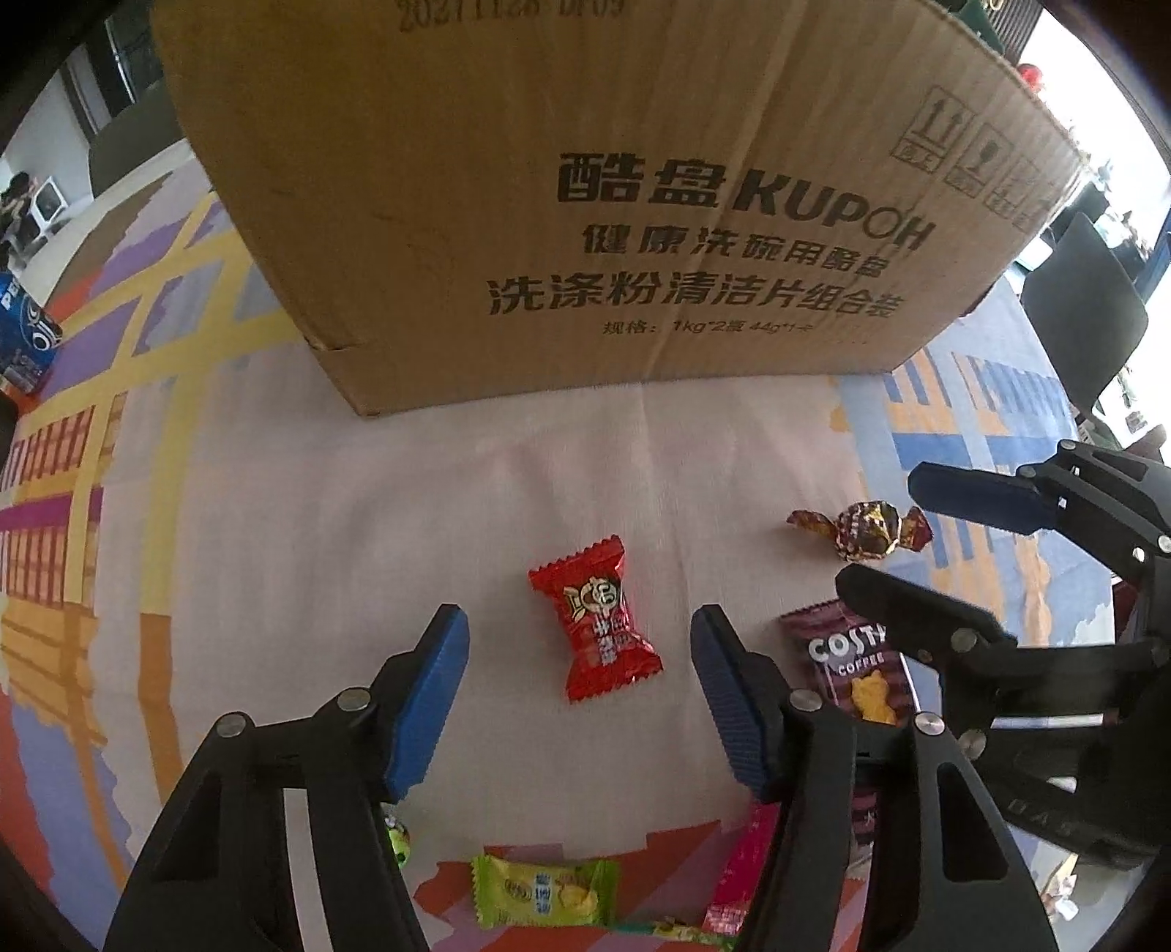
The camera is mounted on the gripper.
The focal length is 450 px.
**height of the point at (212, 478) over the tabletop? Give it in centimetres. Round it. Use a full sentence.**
Relative to the tabletop, the height of the point at (212, 478) is 0 centimetres.

